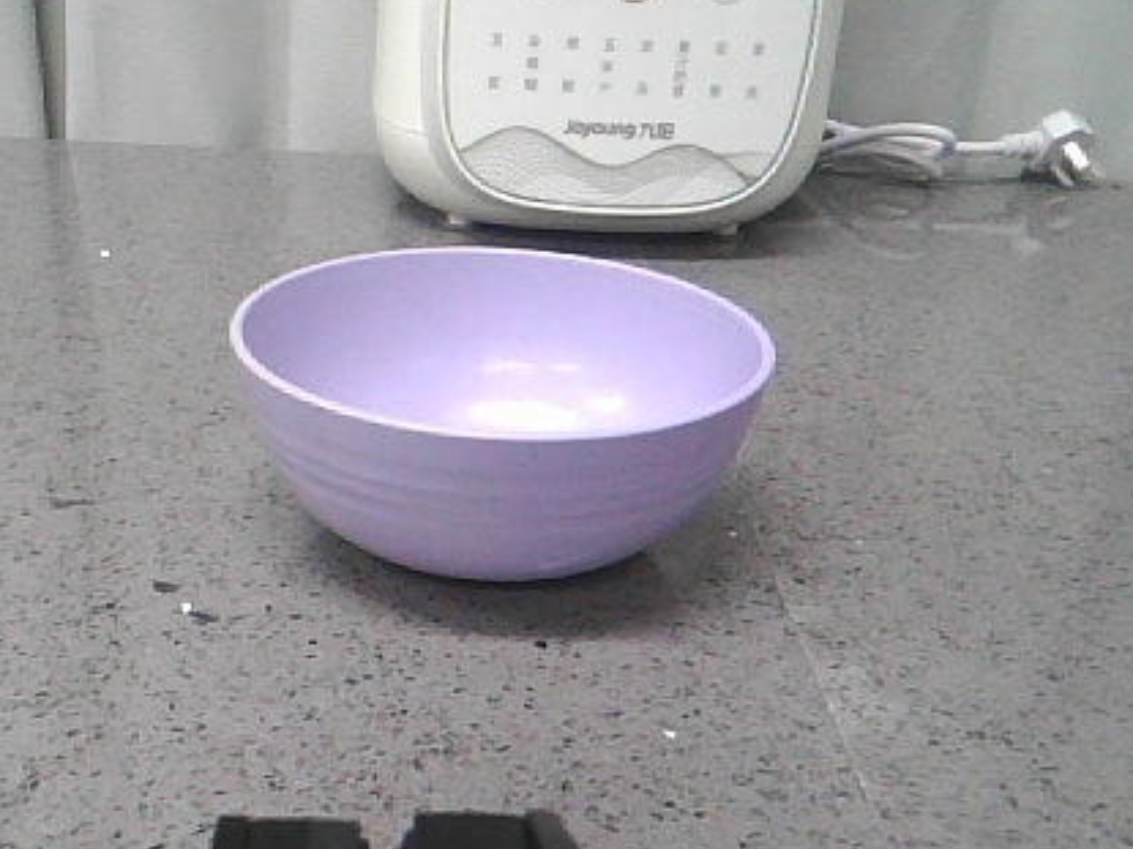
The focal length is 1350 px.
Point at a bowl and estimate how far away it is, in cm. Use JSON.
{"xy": [533, 449], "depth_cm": 28.4}
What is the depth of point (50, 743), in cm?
28.2
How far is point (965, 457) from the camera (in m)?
0.420
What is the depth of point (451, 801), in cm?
26.9
